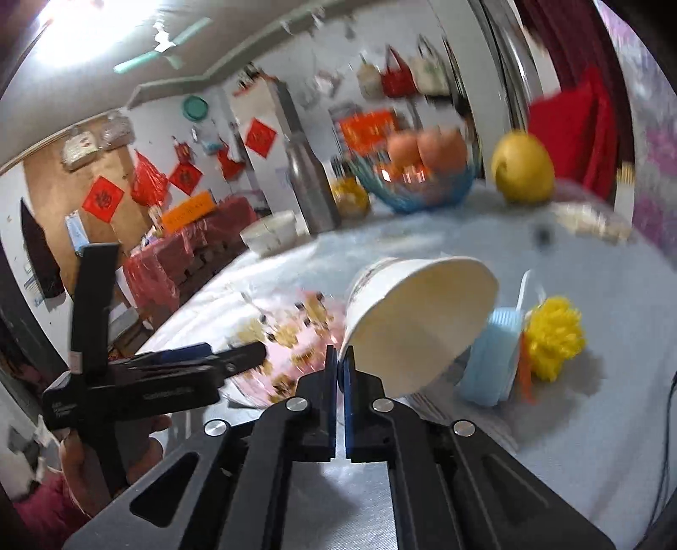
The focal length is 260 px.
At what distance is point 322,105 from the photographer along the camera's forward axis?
85.46 inches

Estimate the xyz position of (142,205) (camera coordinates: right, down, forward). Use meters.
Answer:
(-1.924, -0.797, 1.907)

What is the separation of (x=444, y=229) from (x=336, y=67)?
8.360 feet

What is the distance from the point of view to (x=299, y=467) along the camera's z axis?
0.138 meters

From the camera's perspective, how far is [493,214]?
14.49 inches

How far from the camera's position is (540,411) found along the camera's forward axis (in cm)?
11.4

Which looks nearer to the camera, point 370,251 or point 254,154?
point 370,251

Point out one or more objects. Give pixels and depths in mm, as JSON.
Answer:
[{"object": "blue face mask", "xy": [495, 351], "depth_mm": 130}, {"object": "yellow pompom", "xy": [554, 338], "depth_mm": 108}, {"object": "white paper cup", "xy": [415, 321], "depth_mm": 154}]

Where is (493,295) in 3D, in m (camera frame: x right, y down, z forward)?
(0.088, 0.004, 0.132)

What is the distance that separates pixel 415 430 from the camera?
2.61 inches

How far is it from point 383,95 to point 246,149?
5.063 feet

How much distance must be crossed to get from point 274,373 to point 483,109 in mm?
2182

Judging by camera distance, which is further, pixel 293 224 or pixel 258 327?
pixel 293 224

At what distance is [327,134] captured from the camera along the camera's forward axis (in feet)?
7.694

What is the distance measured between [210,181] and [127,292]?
1623mm

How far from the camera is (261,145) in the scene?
234.1 centimetres

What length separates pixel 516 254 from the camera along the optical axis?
0.260 metres
